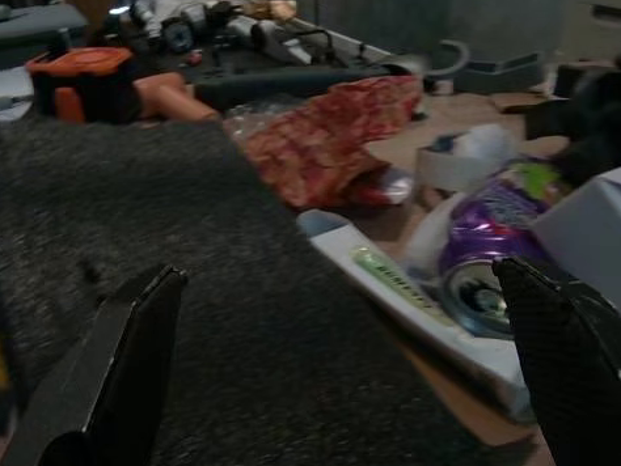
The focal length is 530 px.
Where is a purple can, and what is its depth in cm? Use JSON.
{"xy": [490, 221], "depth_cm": 27.6}
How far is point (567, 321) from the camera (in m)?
0.085
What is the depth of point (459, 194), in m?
0.334
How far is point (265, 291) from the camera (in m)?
0.221
